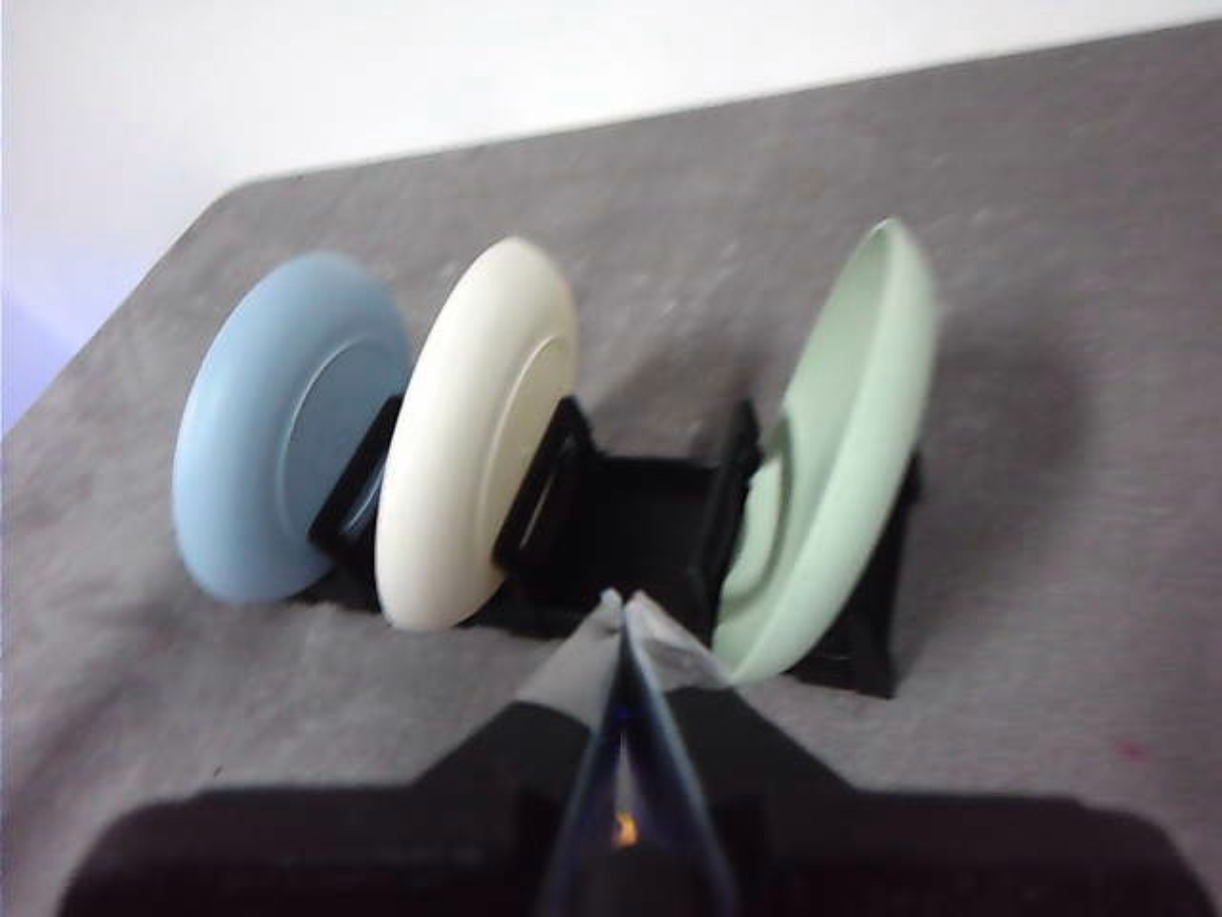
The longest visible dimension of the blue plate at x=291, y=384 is 7.2 inches.
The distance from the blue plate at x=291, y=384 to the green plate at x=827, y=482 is 10.9 inches.
